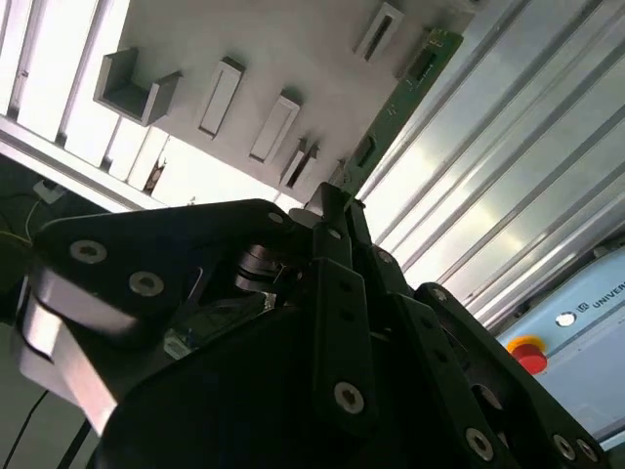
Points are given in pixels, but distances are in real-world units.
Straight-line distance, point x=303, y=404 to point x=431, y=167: 29 cm.
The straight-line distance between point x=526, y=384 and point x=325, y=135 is 24 cm.
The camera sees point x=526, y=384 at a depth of 9 cm.
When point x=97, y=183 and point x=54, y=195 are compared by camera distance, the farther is point x=54, y=195.
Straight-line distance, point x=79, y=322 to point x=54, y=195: 143 cm.
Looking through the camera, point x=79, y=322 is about 7 cm away.
